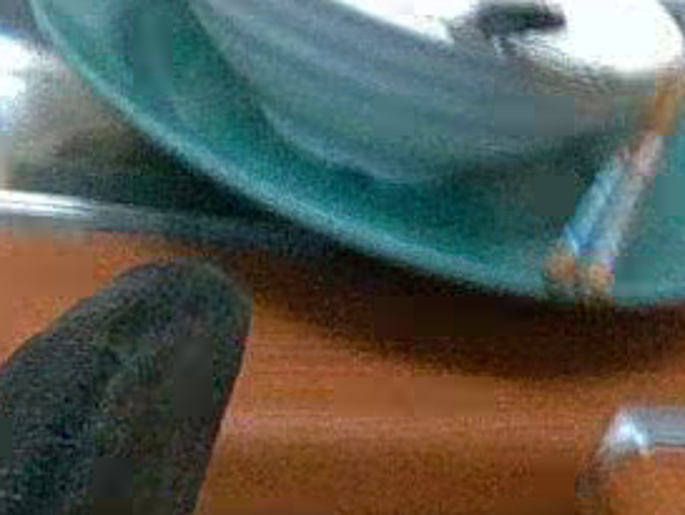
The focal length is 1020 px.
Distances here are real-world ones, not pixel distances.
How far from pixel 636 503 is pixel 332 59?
0.127m

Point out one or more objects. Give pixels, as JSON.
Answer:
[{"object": "teal plate", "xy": [445, 202]}]

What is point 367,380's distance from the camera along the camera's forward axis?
0.240 m

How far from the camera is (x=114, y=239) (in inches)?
10.22

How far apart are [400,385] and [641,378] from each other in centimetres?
7.1

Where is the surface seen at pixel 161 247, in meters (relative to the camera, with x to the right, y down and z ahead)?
(-0.044, -0.003, 0.261)

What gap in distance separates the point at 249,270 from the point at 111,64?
2.57 inches

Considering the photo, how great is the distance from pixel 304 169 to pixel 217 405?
0.186 metres

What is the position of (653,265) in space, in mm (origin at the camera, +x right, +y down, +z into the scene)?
(81, 2, 256)

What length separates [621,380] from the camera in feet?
0.867

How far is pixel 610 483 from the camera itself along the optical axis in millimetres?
240

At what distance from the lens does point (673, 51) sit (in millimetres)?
280

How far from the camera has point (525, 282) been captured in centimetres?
22.2

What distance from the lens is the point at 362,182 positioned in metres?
0.290

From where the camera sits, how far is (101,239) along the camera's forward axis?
0.258 metres
